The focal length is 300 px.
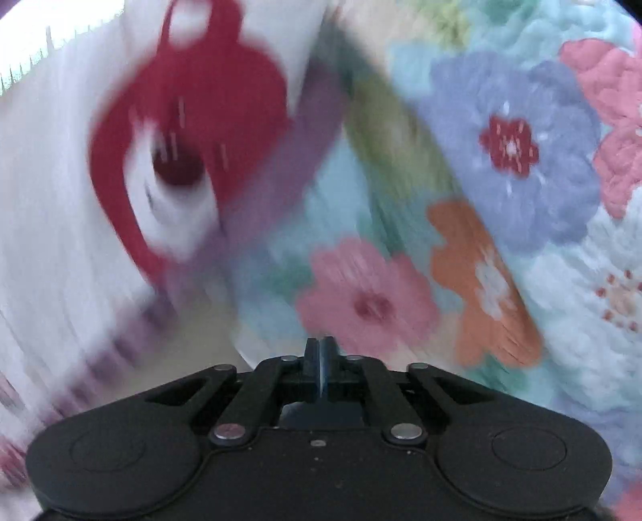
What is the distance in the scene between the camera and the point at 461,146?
172 mm

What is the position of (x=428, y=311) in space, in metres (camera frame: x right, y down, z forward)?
(0.109, 0.031, 0.282)

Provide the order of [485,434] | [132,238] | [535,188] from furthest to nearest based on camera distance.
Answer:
[132,238]
[535,188]
[485,434]

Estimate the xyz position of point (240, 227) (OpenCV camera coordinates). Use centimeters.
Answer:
(-5.6, -3.8, 21.7)

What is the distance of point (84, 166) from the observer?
169 millimetres

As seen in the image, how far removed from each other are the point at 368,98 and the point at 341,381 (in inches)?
8.65

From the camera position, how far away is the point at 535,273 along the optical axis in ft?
0.531

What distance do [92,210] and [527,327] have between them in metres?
0.353

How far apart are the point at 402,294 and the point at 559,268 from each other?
14.6cm

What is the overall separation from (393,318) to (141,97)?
0.290 metres

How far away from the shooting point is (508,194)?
0.162 m

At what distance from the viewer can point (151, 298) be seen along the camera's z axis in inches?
8.83

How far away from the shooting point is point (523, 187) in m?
0.155

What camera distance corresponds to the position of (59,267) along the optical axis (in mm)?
195

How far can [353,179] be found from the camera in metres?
0.230

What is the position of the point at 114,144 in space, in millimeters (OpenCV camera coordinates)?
(-147, -98, 169)

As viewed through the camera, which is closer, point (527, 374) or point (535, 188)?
point (535, 188)

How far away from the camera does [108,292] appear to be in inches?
8.47

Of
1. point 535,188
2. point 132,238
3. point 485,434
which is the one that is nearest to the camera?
point 485,434

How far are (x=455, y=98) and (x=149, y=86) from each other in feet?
0.702

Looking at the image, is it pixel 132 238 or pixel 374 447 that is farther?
pixel 132 238

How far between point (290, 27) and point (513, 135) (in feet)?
0.576
